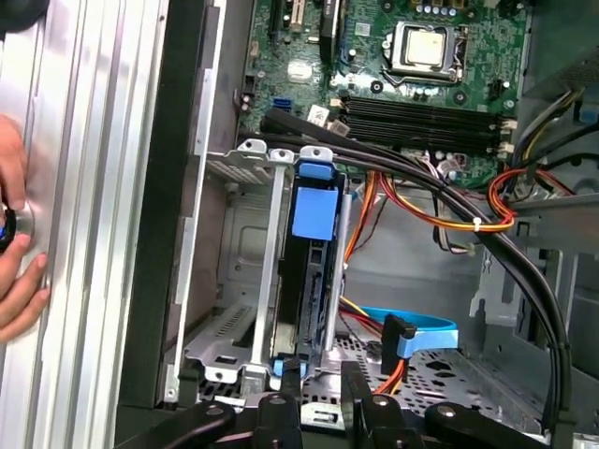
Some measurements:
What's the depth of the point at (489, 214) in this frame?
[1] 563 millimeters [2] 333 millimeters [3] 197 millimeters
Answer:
[2] 333 millimeters
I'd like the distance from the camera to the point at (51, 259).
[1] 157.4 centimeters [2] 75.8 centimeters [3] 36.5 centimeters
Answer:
[3] 36.5 centimeters
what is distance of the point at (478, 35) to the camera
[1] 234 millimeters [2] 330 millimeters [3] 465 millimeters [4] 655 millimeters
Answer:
[2] 330 millimeters
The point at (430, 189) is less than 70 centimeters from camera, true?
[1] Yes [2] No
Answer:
[1] Yes
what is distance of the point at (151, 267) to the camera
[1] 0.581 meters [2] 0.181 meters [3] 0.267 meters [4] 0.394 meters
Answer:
[2] 0.181 meters
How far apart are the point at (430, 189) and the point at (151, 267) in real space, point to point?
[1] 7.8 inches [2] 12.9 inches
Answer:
[1] 7.8 inches
